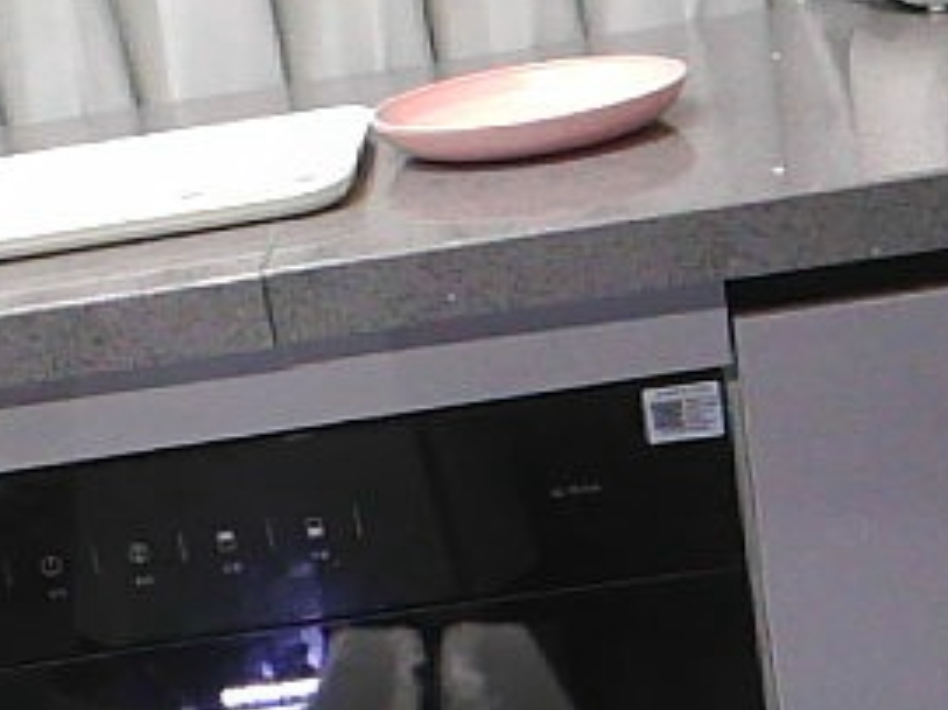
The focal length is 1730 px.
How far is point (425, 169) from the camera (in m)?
1.036
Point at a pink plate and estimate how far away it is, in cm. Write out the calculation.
Location: (470, 134)
Edges: (380, 131), (677, 89)
Apparent size = sqrt((677 - 380)^2 + (131 - 89)^2) = 300 px
Real size ≈ 17.9 cm
Distance from the camera = focal length * real size / apparent size = 1730 * 17.9 / 300 = 103.2 cm
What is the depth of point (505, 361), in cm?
88.8
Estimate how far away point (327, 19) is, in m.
1.485
